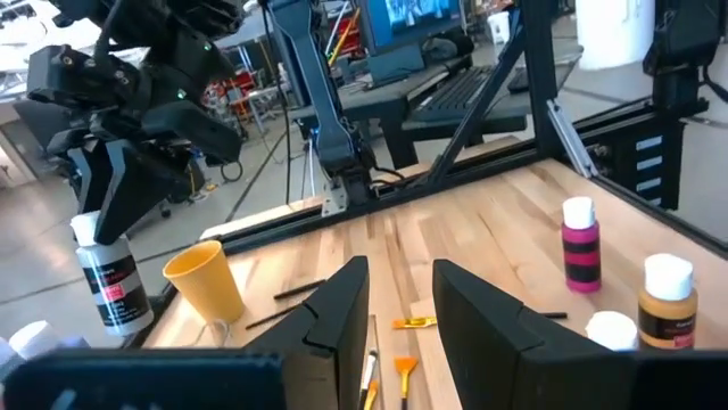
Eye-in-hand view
Is the white-capped paint bottle a place that the small orange cup reaches by moving closer to the camera or farther from the camera?
1: closer 2: farther
Answer: 1
Please say which way the small orange cup must be moved horizontally for it to be centred in this photo.
1: right 2: left
Answer: 1
Would the white-capped paint bottle need to be nudged right or left to be horizontally centred in the image?
1: right 2: left
Answer: 1
